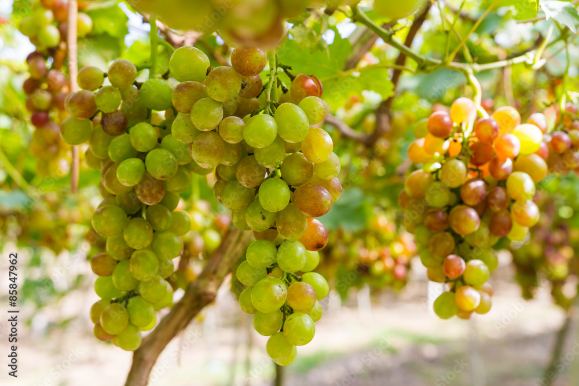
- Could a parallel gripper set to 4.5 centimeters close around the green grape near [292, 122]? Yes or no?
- Yes
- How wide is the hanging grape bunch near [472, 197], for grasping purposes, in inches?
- 4.2 inches
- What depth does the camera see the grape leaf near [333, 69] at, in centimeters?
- 49.7 centimeters
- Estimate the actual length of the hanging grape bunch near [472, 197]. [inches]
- 6.6 inches
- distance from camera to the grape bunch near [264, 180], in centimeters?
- 32.2 centimeters
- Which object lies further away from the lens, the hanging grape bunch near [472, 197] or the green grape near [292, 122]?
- The hanging grape bunch
